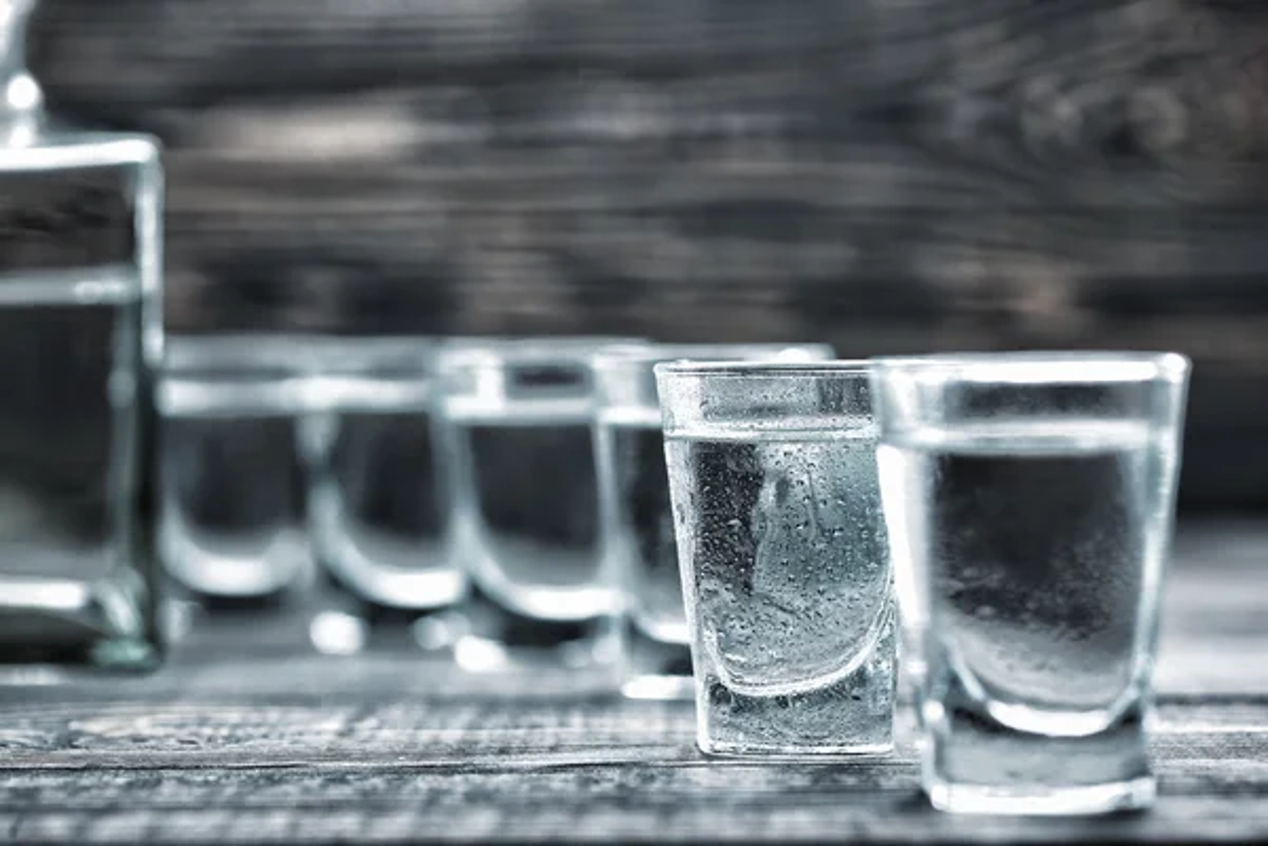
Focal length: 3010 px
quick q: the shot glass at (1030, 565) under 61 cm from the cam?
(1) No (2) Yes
(2)
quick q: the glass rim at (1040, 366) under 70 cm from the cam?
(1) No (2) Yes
(2)
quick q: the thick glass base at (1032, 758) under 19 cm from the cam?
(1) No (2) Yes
(1)
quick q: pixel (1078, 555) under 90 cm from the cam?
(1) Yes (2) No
(1)
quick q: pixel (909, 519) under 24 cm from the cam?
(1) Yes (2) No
(2)
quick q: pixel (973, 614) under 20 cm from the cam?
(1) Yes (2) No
(2)
